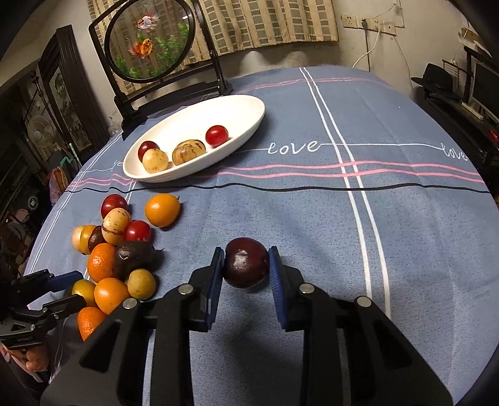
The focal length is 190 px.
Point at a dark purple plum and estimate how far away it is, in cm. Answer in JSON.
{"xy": [246, 262], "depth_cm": 11.0}
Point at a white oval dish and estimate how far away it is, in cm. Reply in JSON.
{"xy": [249, 109], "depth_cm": 30.0}
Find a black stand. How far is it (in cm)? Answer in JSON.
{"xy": [156, 62], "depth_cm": 38.7}
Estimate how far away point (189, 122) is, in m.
0.36
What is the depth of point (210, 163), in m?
0.22
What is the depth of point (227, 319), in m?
0.12
